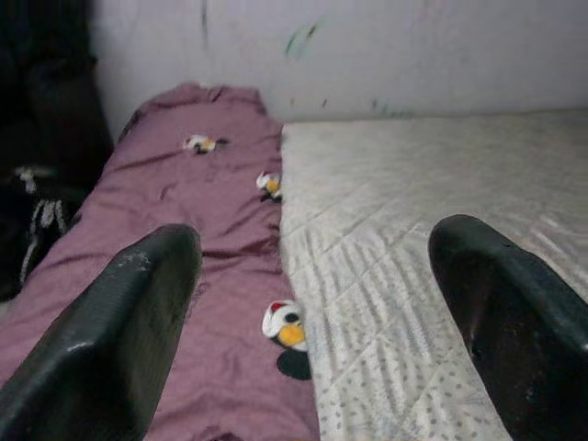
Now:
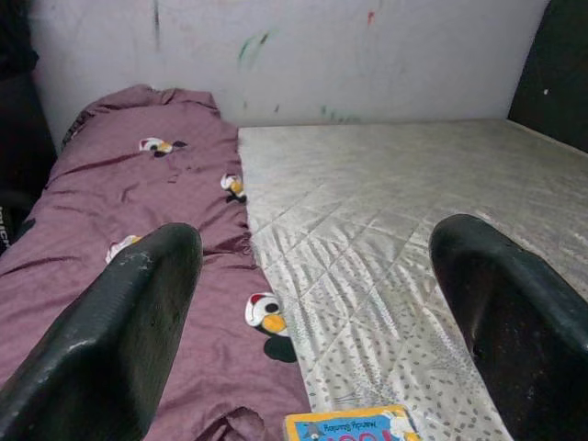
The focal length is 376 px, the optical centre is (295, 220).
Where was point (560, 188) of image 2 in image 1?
out of view
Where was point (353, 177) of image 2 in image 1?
[399, 176]
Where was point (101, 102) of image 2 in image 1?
[153, 101]
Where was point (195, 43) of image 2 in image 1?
[242, 39]
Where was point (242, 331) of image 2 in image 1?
[256, 341]
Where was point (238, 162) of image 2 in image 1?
[279, 159]
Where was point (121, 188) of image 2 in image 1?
[162, 186]
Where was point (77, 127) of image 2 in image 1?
[131, 125]
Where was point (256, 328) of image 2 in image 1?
[272, 339]
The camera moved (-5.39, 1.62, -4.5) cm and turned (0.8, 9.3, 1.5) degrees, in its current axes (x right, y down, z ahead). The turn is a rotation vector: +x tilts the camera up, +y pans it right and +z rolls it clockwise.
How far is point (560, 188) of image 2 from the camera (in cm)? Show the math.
In image 1: out of view, so can't triangulate
Estimated depth ~ 106.3 cm
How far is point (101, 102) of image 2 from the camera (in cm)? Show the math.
In image 1: (153, 101)
Lens distortion: small
With the camera's turn undone = (153, 101) rotated by (-0.8, -9.3, -1.5) degrees = (75, 102)
Parallax in x = 75 - 101 = -26 px
Pixels from centre = 75 - 295 = -220 px
Depth = (focal length * move right - pixels from centre * move ahead) / parallax = (376 * (-5.39) - (-220) * (-4.5)) / (-26) = (-2026.64 - 990) / (-26) = -3016.64 / (-26) = 116.0 cm
